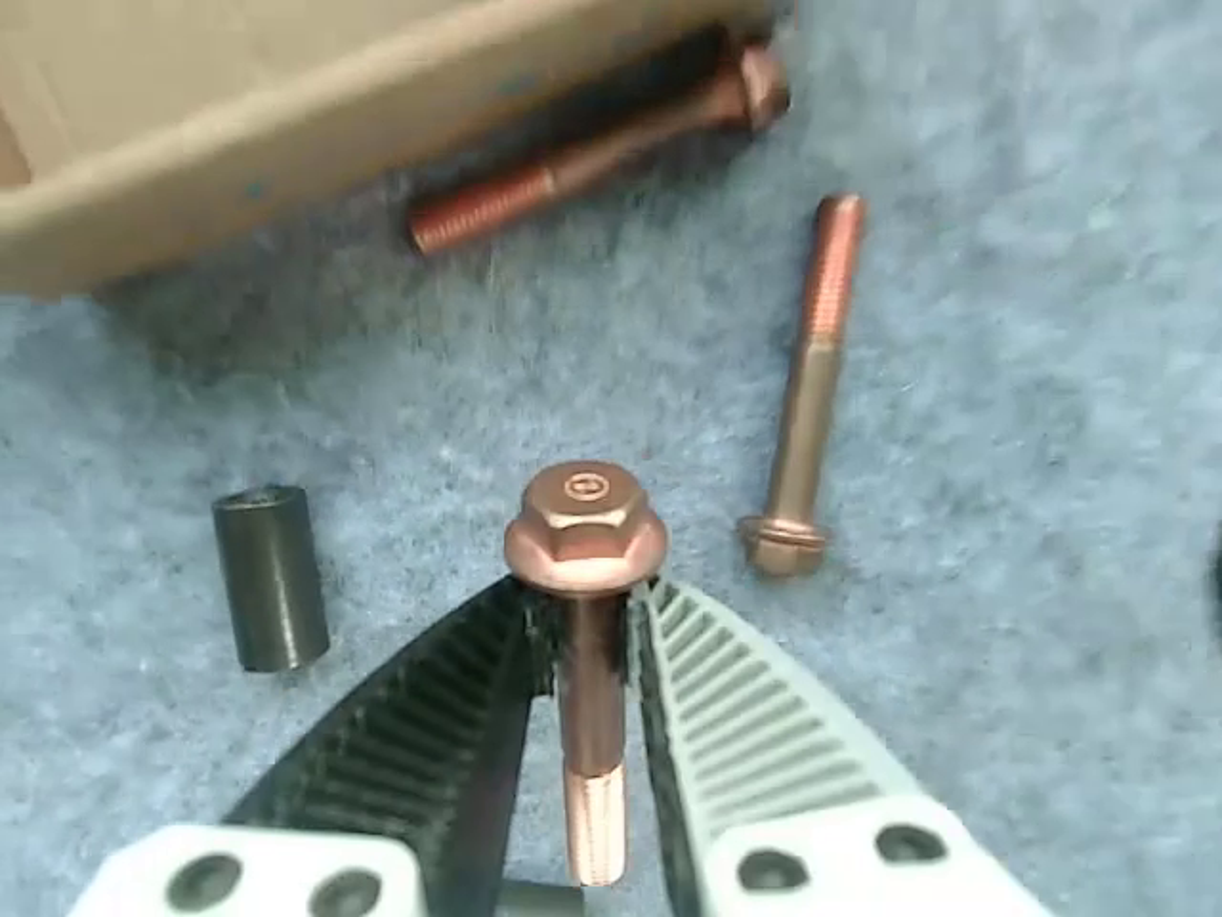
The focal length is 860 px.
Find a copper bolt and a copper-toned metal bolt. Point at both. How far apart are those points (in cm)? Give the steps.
Copper bolt: pixel (745, 96), depth ≈ 15.4 cm
Copper-toned metal bolt: pixel (783, 539), depth ≈ 17.1 cm
Gap in the image plane ≈ 8.1 cm
Depth gap = 17.1 - 15.4 = 1.7 cm
Total distance = √(gap in the image plane² + depth gap²) = √(8.1² + 1.7²) = 8.3 cm
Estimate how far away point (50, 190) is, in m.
0.117
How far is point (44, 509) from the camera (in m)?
0.179
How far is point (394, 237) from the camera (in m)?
0.172
